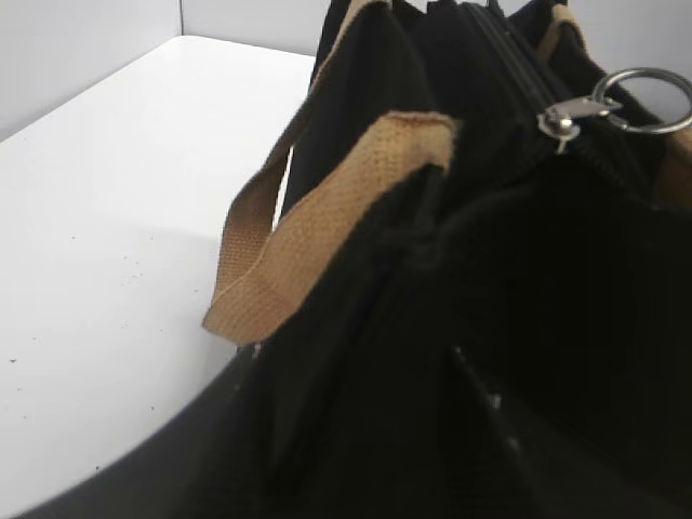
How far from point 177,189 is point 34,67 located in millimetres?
192

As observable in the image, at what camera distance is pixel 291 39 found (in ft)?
2.35

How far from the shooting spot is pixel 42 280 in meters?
0.32

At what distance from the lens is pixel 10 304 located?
0.30m

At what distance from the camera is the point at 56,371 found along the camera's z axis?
0.27 metres

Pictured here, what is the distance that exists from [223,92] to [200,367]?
0.38 m

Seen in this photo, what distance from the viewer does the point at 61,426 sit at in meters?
0.24

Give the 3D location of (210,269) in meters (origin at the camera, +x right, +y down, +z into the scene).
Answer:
(-0.087, 0.018, 0.342)

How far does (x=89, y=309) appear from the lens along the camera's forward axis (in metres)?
0.30

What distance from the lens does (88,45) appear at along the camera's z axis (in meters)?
0.54

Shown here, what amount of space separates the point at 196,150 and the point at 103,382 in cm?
25.0

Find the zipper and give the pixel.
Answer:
(589, 108)

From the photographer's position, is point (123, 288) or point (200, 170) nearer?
point (123, 288)

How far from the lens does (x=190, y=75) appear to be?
1.992 feet

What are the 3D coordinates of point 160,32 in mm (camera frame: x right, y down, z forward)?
(-231, -260, 667)

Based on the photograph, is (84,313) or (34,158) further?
(34,158)

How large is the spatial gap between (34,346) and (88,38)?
1.233 feet

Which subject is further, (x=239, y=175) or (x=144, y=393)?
(x=239, y=175)

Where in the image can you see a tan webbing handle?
(325, 231)
